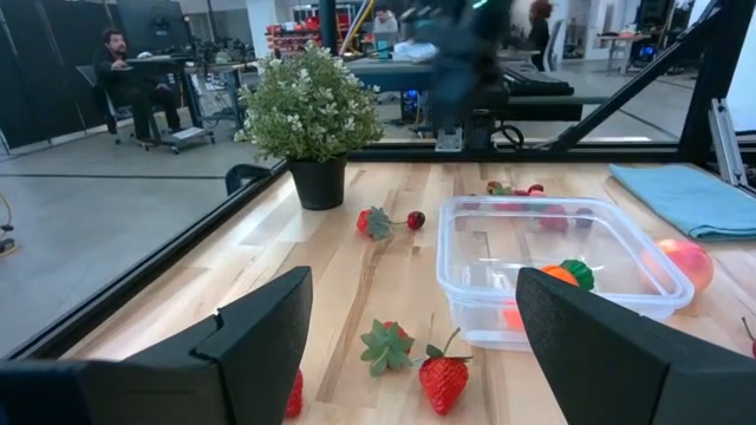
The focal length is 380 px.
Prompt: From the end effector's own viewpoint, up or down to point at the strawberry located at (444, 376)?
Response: down

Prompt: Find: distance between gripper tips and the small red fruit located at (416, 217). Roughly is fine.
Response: 15 inches

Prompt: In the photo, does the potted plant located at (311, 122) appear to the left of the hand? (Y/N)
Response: Y

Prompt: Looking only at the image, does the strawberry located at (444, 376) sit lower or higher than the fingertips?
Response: lower

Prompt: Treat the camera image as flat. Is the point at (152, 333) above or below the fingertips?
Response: below

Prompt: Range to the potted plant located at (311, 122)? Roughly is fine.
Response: 19 inches

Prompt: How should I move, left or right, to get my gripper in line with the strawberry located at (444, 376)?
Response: right

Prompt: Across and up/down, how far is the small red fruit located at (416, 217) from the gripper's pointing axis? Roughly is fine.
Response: 1 inch right, 4 inches down

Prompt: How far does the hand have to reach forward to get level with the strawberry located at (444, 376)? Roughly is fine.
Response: 4 inches

